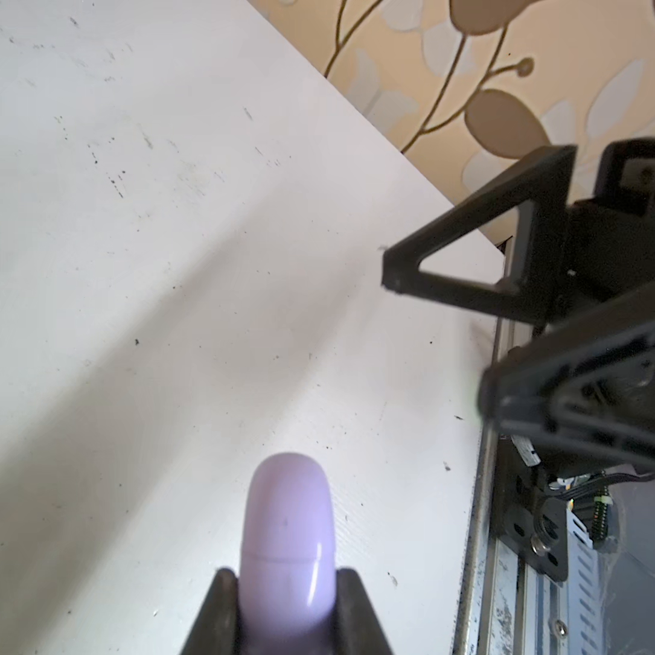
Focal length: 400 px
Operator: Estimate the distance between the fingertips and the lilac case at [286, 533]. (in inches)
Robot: 0.9 in
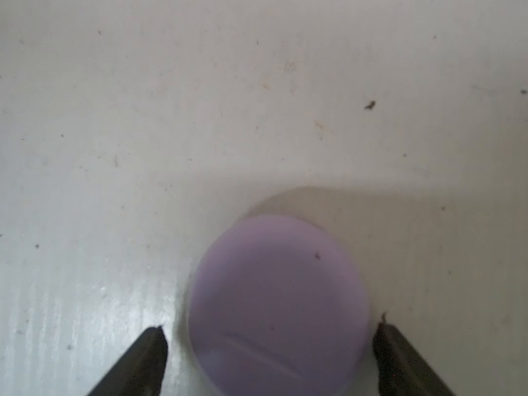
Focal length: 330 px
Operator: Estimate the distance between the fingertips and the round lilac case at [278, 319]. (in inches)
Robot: 0.5 in
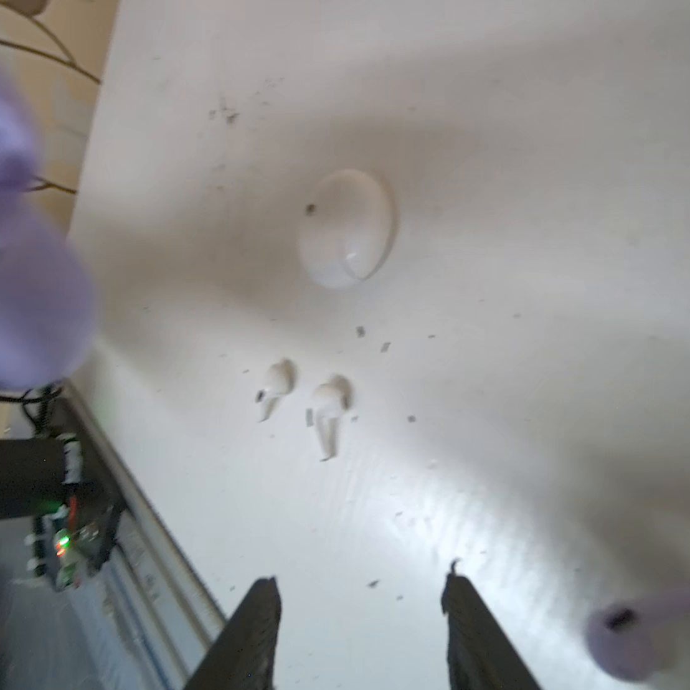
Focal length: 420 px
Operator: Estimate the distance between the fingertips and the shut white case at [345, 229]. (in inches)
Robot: 5.2 in
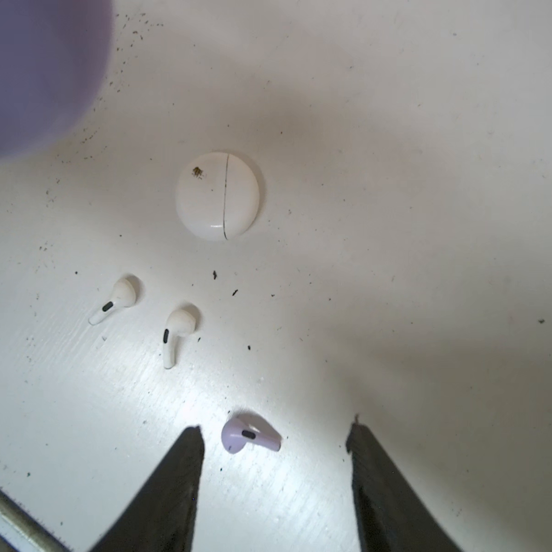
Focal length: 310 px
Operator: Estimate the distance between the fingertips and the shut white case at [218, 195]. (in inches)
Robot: 4.8 in
